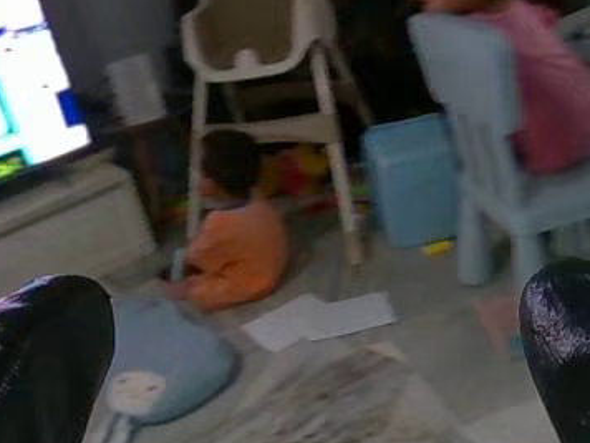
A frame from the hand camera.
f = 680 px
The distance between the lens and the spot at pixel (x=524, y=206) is 1.26 metres.
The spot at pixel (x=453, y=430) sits 1.16 metres from the camera.
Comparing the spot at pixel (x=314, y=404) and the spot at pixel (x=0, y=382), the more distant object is the spot at pixel (x=314, y=404).
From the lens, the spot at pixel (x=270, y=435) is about 1.24 metres away.
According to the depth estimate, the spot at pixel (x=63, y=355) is 0.08 metres from the camera.
